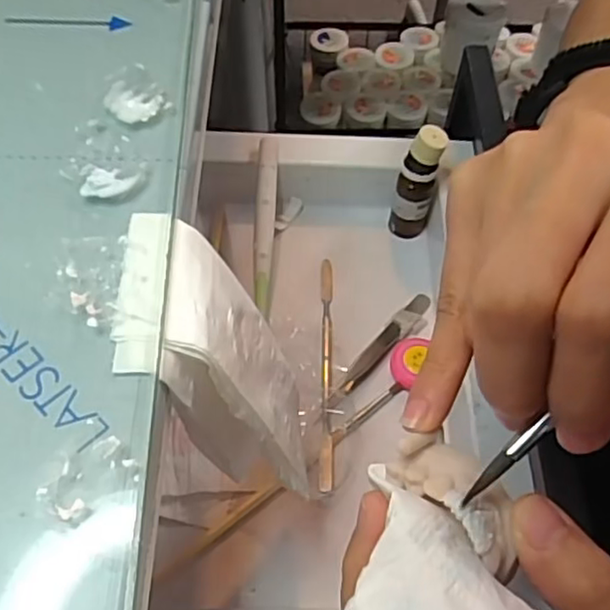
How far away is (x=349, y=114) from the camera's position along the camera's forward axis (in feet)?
2.946

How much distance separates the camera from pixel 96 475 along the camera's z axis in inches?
6.35

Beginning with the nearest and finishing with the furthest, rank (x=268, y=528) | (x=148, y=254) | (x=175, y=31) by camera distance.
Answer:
(x=148, y=254)
(x=175, y=31)
(x=268, y=528)

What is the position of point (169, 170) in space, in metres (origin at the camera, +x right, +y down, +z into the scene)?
(-0.045, -0.044, 0.225)

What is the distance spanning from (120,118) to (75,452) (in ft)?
0.399

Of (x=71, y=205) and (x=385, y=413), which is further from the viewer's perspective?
(x=385, y=413)

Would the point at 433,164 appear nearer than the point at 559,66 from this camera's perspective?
No

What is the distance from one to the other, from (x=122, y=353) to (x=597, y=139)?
131mm

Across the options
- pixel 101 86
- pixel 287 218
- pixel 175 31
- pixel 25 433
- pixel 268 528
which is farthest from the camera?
pixel 287 218

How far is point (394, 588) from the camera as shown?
14.8 cm

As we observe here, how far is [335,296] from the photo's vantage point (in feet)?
1.354

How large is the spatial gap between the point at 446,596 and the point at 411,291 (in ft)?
0.950

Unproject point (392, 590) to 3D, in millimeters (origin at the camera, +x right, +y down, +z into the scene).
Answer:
(21, 68, 148)

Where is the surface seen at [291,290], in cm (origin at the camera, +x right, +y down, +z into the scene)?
(-0.8, -0.8, 41.3)

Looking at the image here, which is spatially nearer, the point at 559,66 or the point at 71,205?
the point at 71,205

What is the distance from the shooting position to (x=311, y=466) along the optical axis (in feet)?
1.106

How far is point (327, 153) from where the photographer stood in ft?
1.447

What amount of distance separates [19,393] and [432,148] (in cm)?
28.5

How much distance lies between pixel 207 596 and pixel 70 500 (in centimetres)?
17.2

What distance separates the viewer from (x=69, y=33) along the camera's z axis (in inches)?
10.52

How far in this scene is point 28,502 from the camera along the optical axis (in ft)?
0.518

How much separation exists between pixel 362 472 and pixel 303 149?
0.708ft

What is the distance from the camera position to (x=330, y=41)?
97.5 centimetres
